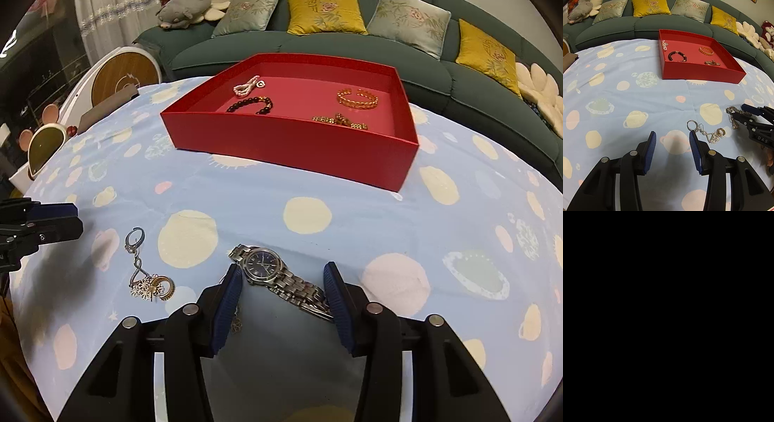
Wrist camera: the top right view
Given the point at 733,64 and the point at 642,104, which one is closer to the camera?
the point at 642,104

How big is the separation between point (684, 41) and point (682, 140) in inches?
15.00

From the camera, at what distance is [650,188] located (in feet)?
0.359

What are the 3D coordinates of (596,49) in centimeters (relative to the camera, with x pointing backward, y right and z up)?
(-27.6, -29.0, 22.7)

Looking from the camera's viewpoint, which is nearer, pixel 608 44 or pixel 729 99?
pixel 729 99

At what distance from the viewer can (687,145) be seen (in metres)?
0.153

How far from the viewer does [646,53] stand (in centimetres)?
27.4

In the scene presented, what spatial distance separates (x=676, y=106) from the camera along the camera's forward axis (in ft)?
0.621

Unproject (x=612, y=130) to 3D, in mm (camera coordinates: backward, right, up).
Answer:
(-149, -95, -42)

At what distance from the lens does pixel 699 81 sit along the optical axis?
232 millimetres

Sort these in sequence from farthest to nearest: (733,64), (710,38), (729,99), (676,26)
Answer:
(676,26) → (710,38) → (733,64) → (729,99)

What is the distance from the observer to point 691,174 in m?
0.127

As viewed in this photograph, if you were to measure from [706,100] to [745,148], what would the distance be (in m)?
0.143

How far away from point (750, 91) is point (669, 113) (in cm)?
29.7

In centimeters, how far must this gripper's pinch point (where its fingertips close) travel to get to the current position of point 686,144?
4.1

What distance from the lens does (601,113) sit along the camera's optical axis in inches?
6.35

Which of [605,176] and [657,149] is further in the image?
[657,149]

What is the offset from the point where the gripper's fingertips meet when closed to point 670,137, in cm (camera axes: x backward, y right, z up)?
(-2.8, -0.2, -1.1)

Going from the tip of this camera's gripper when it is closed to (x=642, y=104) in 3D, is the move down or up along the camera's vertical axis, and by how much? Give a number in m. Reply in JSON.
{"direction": "up", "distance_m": 0.041}

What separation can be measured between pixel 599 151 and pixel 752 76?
22.53 inches

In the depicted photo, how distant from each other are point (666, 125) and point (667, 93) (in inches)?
2.73

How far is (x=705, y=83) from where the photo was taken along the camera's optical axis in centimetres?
23.2

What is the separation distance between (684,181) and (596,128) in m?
0.174

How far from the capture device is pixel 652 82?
0.214 metres

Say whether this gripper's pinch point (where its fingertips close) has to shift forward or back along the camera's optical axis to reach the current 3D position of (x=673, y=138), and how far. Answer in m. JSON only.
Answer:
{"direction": "forward", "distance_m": 0.027}

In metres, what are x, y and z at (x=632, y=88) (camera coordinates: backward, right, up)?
(-0.200, -0.076, 0.036)

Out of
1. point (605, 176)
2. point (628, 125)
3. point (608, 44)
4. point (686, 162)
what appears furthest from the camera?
point (608, 44)
